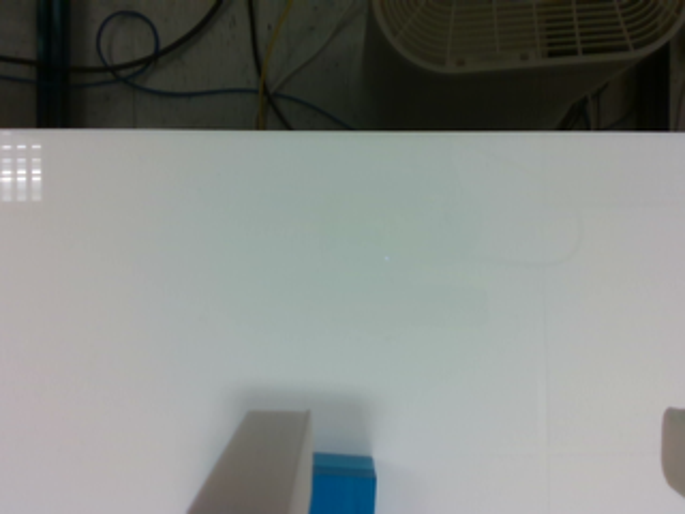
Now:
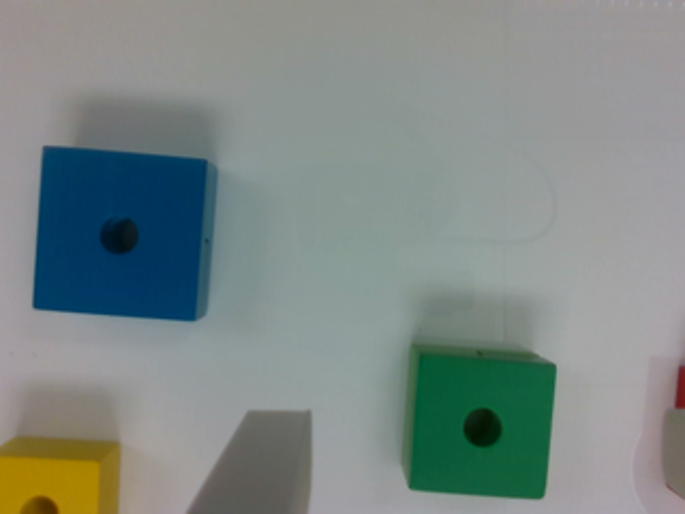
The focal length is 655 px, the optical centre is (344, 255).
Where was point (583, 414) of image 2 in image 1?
out of view
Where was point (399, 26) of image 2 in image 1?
[549, 320]
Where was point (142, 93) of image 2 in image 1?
[302, 388]
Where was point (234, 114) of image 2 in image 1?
[389, 407]
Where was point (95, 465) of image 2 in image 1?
out of view
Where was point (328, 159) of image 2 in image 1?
[482, 449]
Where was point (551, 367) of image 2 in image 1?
out of view
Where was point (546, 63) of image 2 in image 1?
out of view
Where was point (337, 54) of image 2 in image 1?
[488, 348]
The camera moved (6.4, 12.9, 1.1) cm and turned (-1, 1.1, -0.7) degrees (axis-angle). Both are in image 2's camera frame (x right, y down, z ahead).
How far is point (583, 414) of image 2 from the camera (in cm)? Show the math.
Same point in image 1: out of view, so can't triangulate
Depth by eye ≈ 30.3 cm
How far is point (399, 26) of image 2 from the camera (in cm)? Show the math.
Same point in image 1: (549, 320)
Lens distortion: small
Corrected for the turn = (549, 320) rotated by (1, -1.1, 0.7) degrees = (534, 311)
Parallax in y = 311 - 26 = 285 px
Pixels from centre = 311 - 255 = 56 px
Depth = (focal length * move down - pixels from centre * move ahead) / parallax = (655 * 12.9 - 56 * 1.1) / 285 = (8449.5 - 61.6) / 285 = 8387.9 / 285 = 29.4 cm
